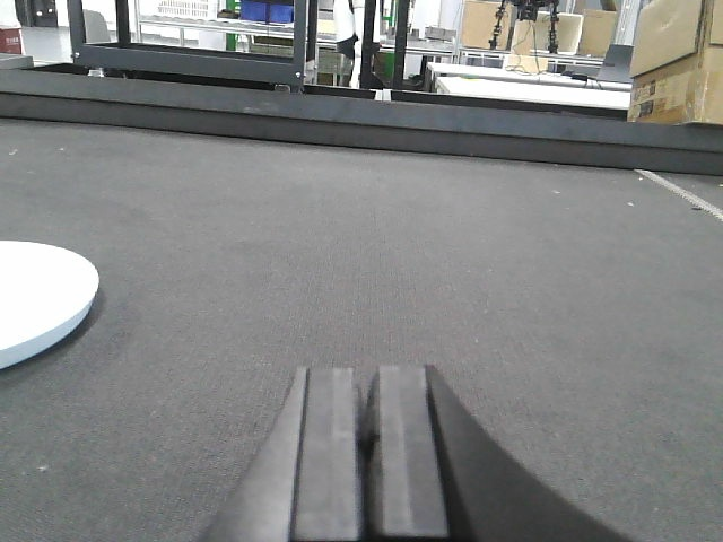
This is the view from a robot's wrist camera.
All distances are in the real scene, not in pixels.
(1) Distance of the spot at pixel x=377, y=463 relative to the spot at pixel x=468, y=489?
Solution: 0.015 meters
(2) What is the distance between the spot at pixel x=172, y=97 and the spot at pixel x=24, y=494, measured point to point?
(1) 6.169 meters
(2) 0.806 meters
(3) 3.131 meters
(4) 1.589 meters
Solution: 2
(3) how far away is the spot at pixel x=120, y=286 from the camera in this shot
(1) 0.923 meters
(2) 1.880 meters
(3) 3.827 meters
(4) 0.454 meters
Solution: 4
